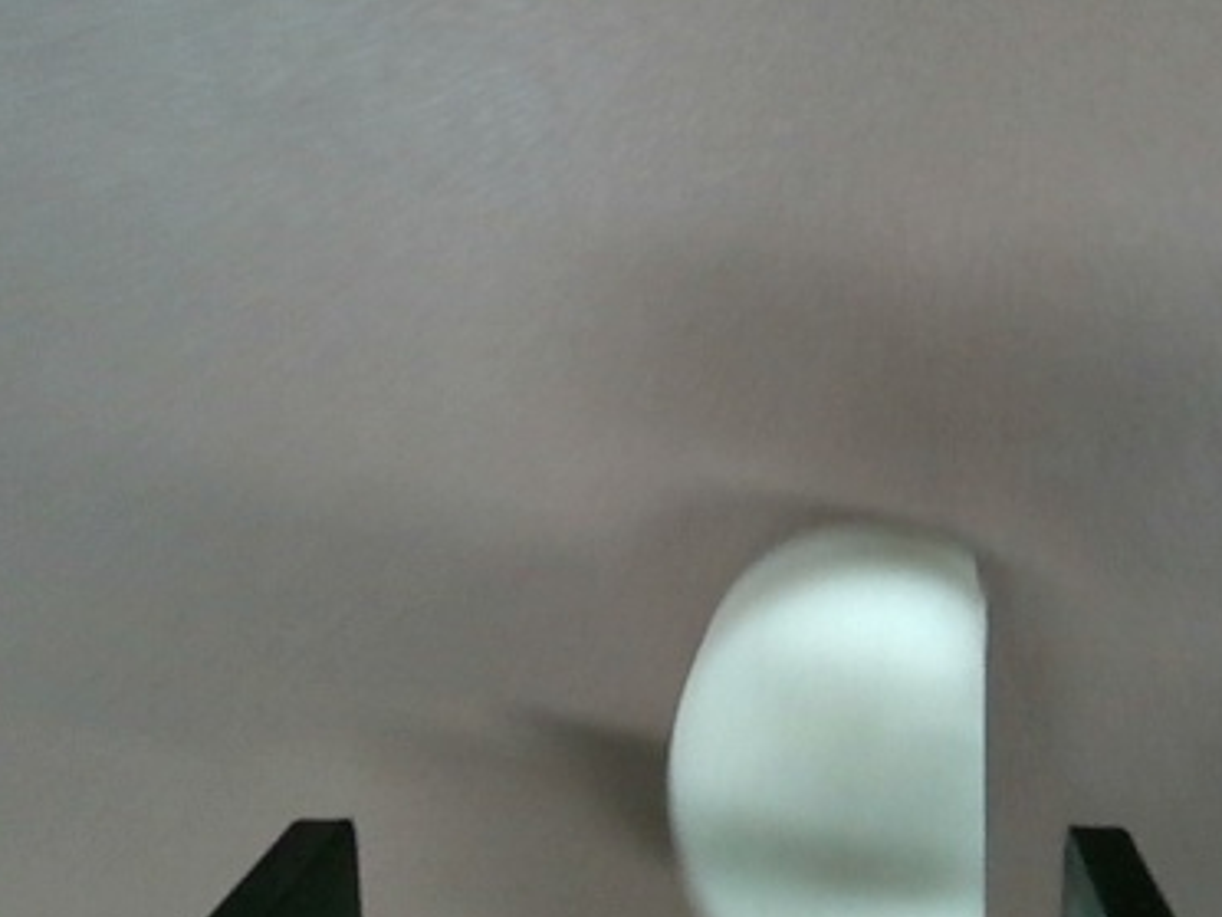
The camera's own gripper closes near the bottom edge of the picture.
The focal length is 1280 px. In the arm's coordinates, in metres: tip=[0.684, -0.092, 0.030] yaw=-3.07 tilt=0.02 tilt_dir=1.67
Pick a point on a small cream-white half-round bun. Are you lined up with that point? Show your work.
Small cream-white half-round bun: pixel (836, 780)
Going straight down, the gripper lands at: (711, 886)
Offset right in the picture ≈ 0.017 m
Offset up in the picture ≈ 0.015 m
Picture right, in the arm's axes = (cos(yaw), sin(yaw)) = (cos(-3.07), sin(-3.07)) = (-0.997, -0.072)
Picture up, in the arm's axes = (-sin(yaw), cos(yaw)) = (0.072, -0.997)
Move = offset right × picture right + offset up × picture up = 0.017 × (-0.997, -0.072) + 0.015 × (0.072, -0.997) = (-0.016, -0.016) m
Target = tip + move = (0.684, -0.092) + (-0.016, -0.016) = (0.668, -0.108) m
Length of the move = √((-0.016)² + (-0.016)²) = 0.023 m
Lined up (within 0.02 m)? 0.023 ≥ 0.02, so no
